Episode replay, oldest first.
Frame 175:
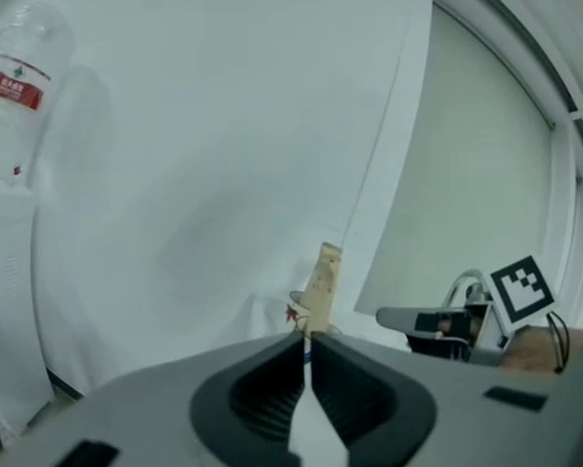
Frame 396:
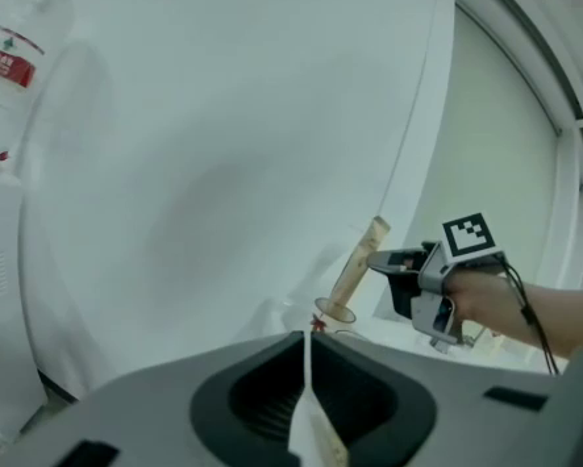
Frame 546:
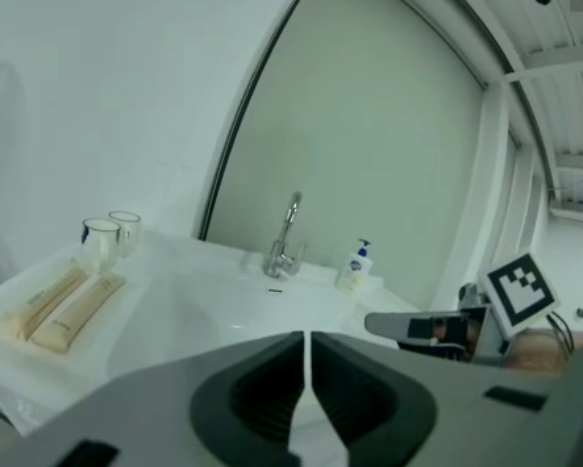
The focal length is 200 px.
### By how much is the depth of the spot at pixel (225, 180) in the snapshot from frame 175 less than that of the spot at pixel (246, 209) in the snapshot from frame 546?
30.7cm

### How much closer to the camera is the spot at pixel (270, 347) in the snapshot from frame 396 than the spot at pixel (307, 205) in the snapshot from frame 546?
71.7cm

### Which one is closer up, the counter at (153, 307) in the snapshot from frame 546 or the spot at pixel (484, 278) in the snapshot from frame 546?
the spot at pixel (484, 278) in the snapshot from frame 546

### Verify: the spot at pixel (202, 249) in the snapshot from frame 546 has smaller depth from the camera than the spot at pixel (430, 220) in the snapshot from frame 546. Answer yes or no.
yes

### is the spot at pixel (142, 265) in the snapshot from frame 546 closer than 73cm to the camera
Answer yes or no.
yes

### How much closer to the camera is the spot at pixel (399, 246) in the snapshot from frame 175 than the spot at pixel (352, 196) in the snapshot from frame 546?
21.4cm

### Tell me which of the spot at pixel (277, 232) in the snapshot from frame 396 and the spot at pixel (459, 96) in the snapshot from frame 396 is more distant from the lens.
the spot at pixel (459, 96) in the snapshot from frame 396

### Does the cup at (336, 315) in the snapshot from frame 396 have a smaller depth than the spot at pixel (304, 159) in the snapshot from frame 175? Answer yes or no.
yes

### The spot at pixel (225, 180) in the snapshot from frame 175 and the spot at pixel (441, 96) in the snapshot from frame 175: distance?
94.0cm

